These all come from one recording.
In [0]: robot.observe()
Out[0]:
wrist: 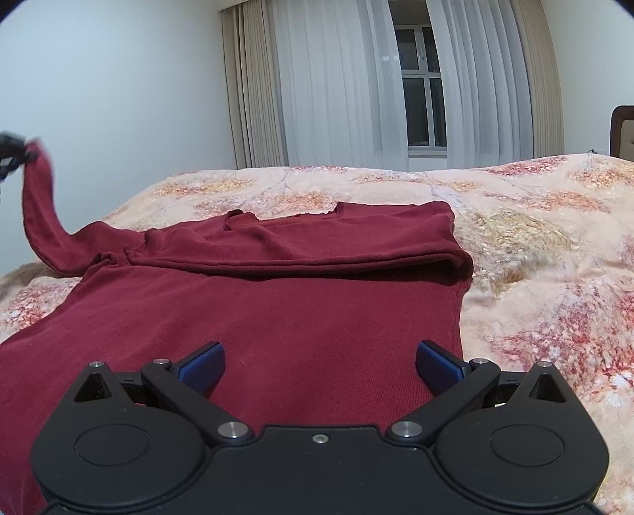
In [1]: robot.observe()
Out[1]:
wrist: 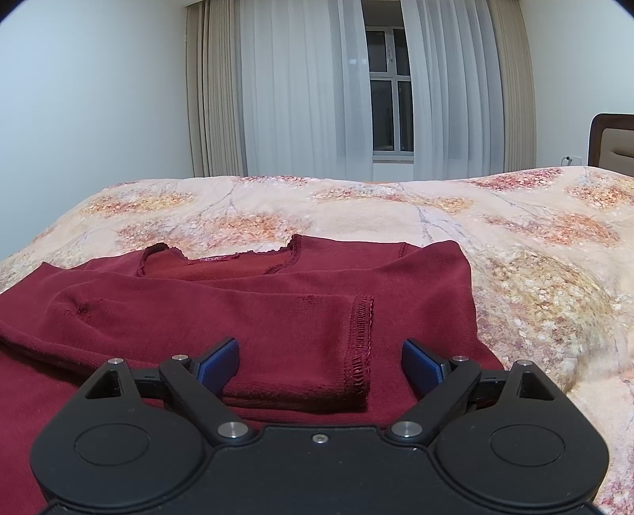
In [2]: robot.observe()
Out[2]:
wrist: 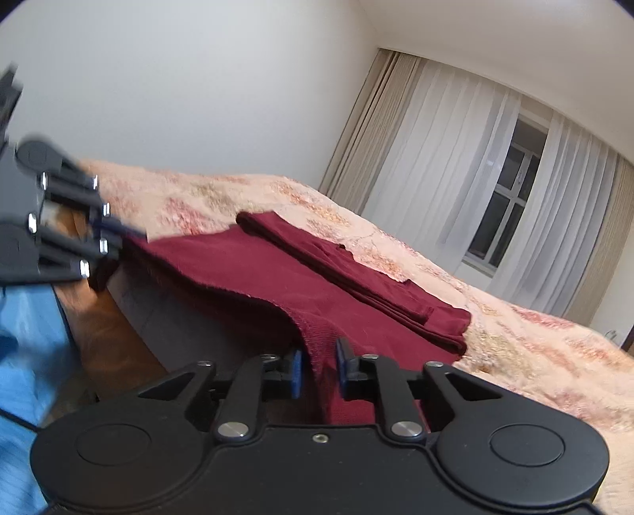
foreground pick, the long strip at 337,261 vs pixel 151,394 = Pixel 151,394.
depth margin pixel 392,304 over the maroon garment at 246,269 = 10 cm.
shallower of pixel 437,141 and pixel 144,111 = Pixel 144,111.
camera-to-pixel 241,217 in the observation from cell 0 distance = 42 cm.
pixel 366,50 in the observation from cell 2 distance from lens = 235 cm.
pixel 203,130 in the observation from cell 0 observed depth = 213 cm.
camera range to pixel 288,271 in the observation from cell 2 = 40 cm.
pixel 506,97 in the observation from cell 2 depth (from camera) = 208 cm.
